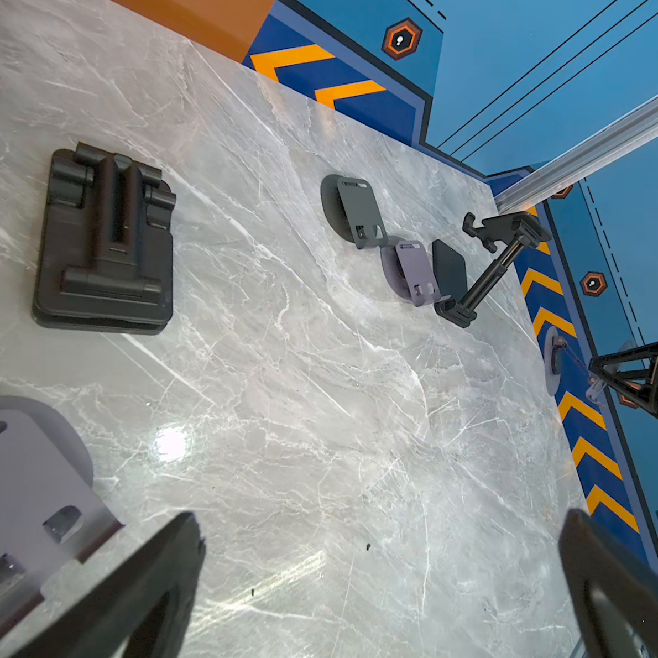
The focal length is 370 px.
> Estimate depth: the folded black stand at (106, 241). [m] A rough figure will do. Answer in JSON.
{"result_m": 0.22}
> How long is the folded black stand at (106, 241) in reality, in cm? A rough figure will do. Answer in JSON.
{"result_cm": 11}
